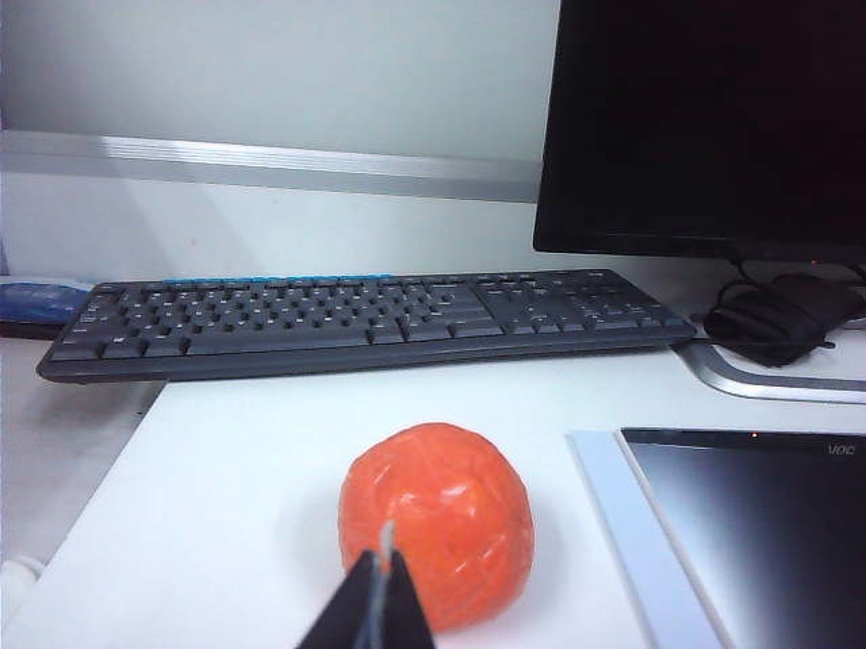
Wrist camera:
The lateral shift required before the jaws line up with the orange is 7 mm to the right.
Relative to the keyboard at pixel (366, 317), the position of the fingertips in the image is lower.
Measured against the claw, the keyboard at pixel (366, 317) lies left.
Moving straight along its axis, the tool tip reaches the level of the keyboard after 331 mm.
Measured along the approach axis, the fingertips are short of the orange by 89 mm.
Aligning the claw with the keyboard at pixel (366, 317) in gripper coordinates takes 51 mm to the left and 132 mm down.
